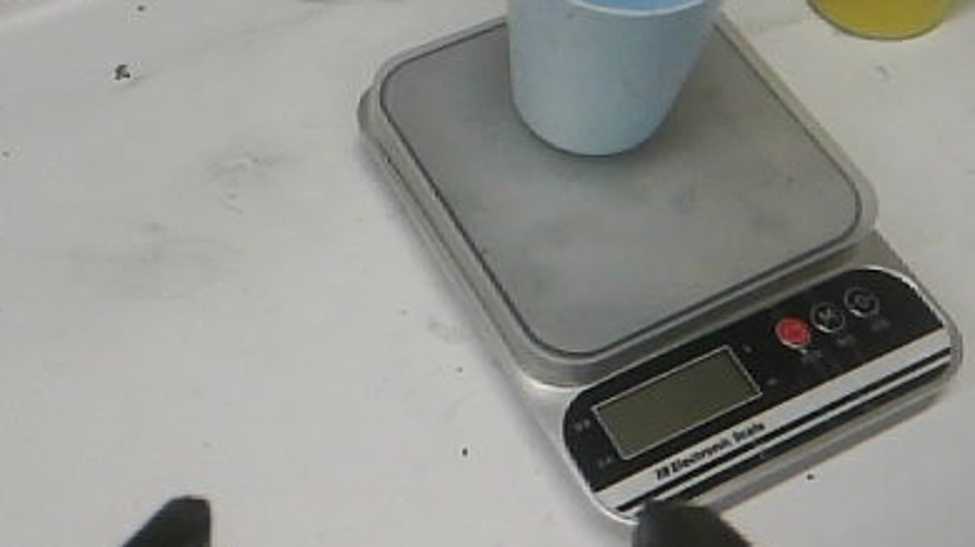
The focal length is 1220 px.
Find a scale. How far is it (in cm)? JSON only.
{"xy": [701, 310], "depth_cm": 40.8}
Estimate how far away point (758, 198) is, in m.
0.430
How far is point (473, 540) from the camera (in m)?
0.398
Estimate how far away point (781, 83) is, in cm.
45.8
